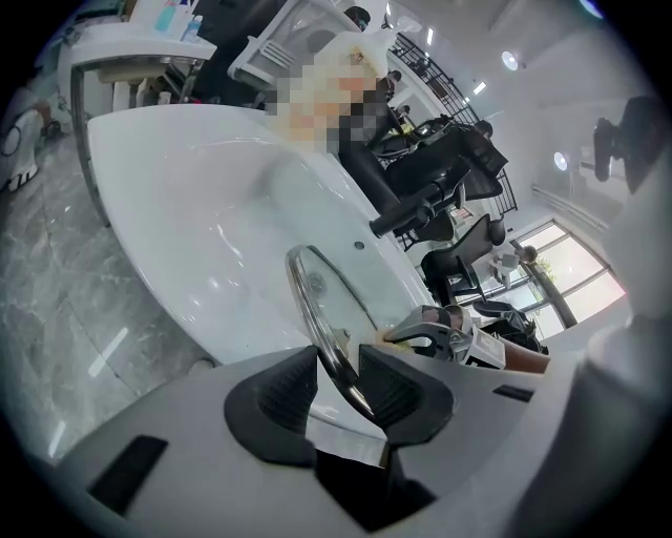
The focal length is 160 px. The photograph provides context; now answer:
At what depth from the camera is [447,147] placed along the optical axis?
0.707 meters

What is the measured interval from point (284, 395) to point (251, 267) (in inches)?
8.07

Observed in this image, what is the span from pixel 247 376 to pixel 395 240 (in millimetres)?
413

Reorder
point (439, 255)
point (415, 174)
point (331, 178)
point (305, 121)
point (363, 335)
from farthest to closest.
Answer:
point (439, 255) > point (415, 174) > point (363, 335) > point (331, 178) > point (305, 121)

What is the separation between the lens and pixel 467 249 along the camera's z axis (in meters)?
1.065

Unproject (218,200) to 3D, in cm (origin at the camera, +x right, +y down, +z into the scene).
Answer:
(-18.6, -10.6, 20.5)

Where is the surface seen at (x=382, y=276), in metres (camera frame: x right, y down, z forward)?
(0.099, 0.021, 0.340)

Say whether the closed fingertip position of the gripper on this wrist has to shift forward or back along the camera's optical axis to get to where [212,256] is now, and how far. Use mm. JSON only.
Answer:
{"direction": "forward", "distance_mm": 82}

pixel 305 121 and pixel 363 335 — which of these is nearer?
pixel 305 121

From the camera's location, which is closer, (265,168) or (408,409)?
(408,409)

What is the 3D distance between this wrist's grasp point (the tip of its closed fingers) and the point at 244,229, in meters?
0.239

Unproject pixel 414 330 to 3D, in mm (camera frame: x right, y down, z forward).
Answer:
(128, 105, 241)

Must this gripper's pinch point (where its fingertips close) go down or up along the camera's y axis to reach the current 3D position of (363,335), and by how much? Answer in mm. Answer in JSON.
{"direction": "down", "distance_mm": 103}

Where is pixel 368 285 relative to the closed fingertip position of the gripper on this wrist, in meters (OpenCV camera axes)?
(0.061, -0.013, 0.243)

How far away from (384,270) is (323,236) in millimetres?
148

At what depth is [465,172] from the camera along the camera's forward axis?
0.190 meters

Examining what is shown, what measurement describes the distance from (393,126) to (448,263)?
38.20 inches

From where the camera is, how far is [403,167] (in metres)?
0.840

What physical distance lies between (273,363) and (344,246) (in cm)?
27.1

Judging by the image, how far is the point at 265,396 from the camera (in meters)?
0.056

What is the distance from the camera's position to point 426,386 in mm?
53

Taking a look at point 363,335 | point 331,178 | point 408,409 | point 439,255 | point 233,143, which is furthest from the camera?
point 439,255

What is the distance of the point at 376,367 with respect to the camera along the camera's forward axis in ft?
0.282

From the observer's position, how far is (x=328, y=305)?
32.2cm

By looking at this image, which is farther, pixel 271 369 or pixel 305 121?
pixel 305 121

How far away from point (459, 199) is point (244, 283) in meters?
0.675

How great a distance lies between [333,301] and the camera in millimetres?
333
